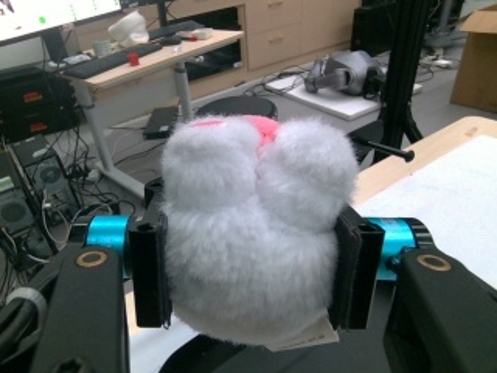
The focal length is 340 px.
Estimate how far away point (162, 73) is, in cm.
183.8
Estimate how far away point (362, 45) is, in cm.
291.0
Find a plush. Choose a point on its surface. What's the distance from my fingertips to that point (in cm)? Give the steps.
Where the fingertips would meet: pixel (239, 204), depth: about 11.2 cm
Plush: pixel (255, 233), depth: about 7.5 cm
Ahead = object depth - fingertip depth = 7.5 - 11.2 = -3.7 cm
Right of the fingertips: about 0.0 cm
Down from the fingertips: about 0.4 cm
Total distance = sqrt(ahead^2 + right^2 + down^2) = sqrt((-3.7)^2 + 0.0^2 + 0.4^2) = 3.7 cm
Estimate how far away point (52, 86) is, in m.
2.314
